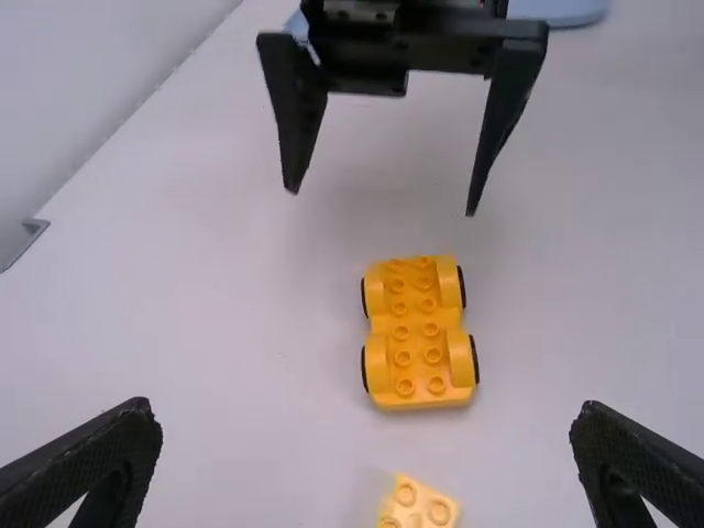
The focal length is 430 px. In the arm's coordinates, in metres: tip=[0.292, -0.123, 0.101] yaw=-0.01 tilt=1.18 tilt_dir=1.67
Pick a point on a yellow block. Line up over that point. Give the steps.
Yellow block: at (419, 360)
Going straight down, the gripper lands at: (434, 523)
Error right in the picture ≈ 0.001 m
Error up in the picture ≈ 0.078 m
Picture right, in the arm's axes = (cos(yaw), sin(yaw)) = (cos(-0.01), sin(-0.01)) = (1.000, -0.010)
Picture up, in the arm's axes = (-sin(yaw), cos(yaw)) = (0.010, 1.000)
Move = error right × picture right + error up × picture up = 0.001 × (1.000, -0.010) + 0.078 × (0.010, 1.000) = (0.002, 0.078) m
Goal = tip + move = (0.292, -0.123) + (0.002, 0.078) = (0.294, -0.045) m
Distance to move = √(0.002² + 0.078²) = 0.078 m
Lined up to begin with (within 0.02 m)? 0.078 ≥ 0.02, so no
